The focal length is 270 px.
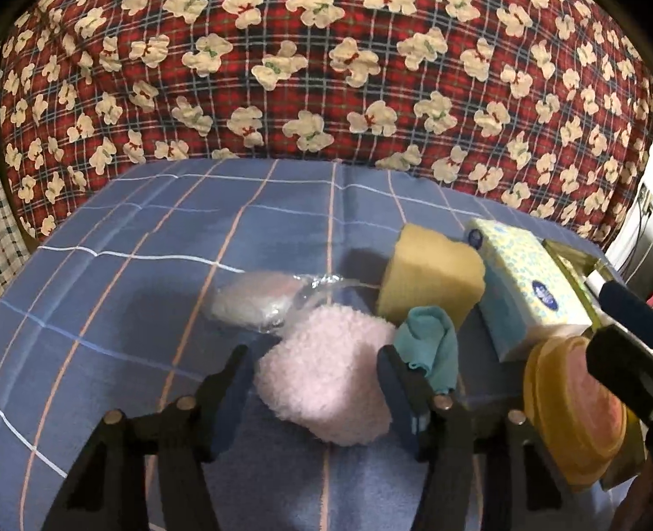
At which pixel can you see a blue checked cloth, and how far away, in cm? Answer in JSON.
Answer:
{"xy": [157, 255], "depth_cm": 19.5}

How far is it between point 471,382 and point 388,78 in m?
0.38

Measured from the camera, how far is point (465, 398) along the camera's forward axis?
0.450 feet

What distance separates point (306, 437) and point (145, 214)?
0.28 m

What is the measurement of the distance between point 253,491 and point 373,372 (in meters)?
0.08

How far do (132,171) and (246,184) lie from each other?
0.24 meters

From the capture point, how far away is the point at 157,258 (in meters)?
0.19

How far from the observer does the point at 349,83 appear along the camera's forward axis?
309mm

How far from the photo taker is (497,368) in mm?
156

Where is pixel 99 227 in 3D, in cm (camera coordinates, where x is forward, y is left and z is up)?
(21.7, 25.5, 5.0)

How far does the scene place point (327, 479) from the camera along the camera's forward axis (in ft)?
0.31

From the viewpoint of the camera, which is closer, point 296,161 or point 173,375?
point 173,375

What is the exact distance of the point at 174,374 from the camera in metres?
0.12

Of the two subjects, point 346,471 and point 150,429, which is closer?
point 150,429

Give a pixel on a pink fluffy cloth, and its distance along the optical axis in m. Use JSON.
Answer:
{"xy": [325, 381], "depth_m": 0.107}

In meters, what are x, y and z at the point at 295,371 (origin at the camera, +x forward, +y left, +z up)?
(0.109, 0.014, -0.046)

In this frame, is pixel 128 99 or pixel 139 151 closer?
pixel 128 99

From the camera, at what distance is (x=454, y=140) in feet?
1.21

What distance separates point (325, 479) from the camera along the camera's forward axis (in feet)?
0.31
